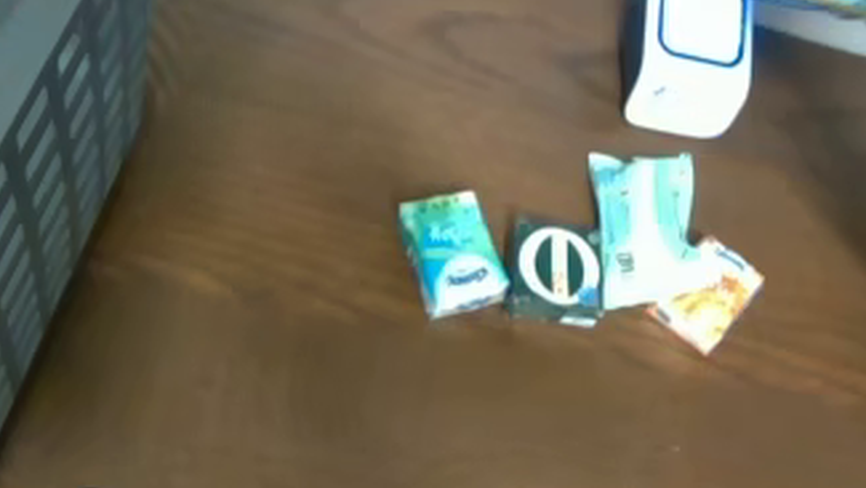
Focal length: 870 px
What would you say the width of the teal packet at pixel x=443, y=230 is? 5.3 cm
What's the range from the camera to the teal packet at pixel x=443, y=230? 55.7 cm
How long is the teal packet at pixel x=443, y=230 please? 7.6 cm
